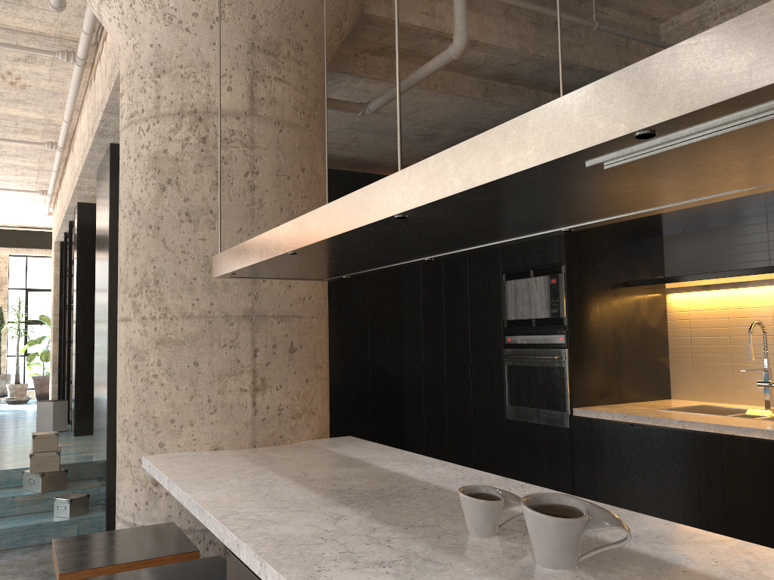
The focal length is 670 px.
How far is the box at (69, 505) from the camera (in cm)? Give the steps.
Endpoints: (53, 505), (88, 505)
Physical size ≈ 26.9 cm
Apparent size = 88 - 53 = 35 px
Distance = focal length · physical size / apparent size = 670 · 26.9 / 35 = 514.9 cm
